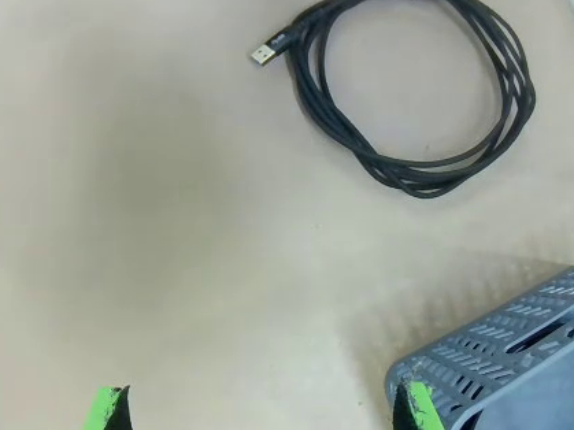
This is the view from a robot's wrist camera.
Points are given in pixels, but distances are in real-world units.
Euclidean distance the spot at (377, 406) to the spot at (211, 91)	25 centimeters.
the spot at (211, 91) distance to camera	33 centimeters.
distance from camera to the spot at (202, 19)	33 centimeters.
point-to-point distance the spot at (508, 59)–the spot at (236, 284)	25 centimeters.
depth reading for the spot at (508, 59)	33 centimeters.
range the spot at (18, 173) to the spot at (482, 121)	34 centimeters.
the spot at (236, 284) distance from lens	32 centimeters.
farther item, the spot at (18, 173) vs the spot at (482, 121)	The spot at (482, 121).
